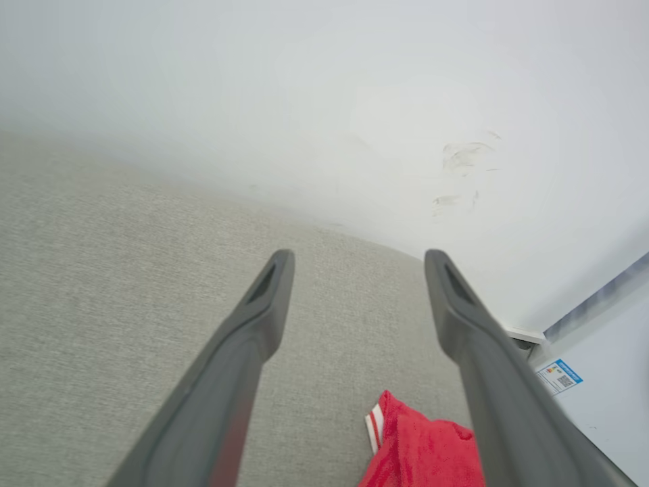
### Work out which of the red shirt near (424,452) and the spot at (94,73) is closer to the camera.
red shirt near (424,452)

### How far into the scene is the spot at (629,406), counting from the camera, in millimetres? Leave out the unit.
674

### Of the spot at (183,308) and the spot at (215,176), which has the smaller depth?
spot at (183,308)

